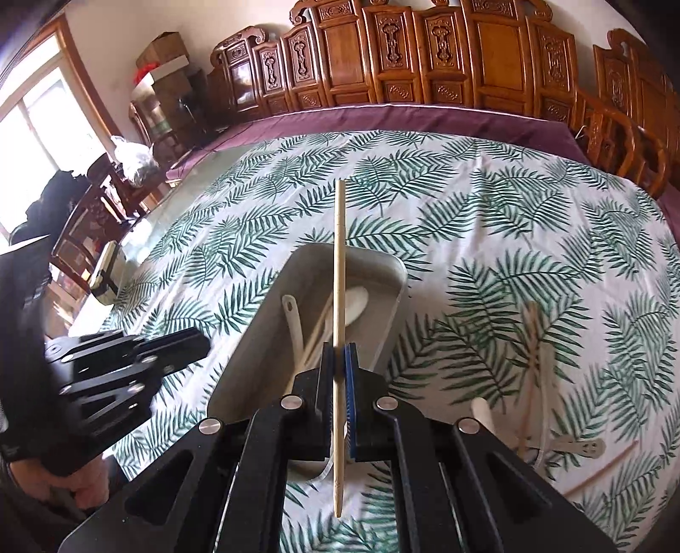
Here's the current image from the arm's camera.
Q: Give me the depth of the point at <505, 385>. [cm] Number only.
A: 18.9
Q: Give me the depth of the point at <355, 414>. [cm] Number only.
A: 7.5
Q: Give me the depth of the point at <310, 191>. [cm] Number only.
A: 42.8
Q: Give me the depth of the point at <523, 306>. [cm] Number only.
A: 22.3
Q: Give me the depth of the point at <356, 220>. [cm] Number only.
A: 35.6
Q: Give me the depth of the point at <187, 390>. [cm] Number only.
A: 26.6
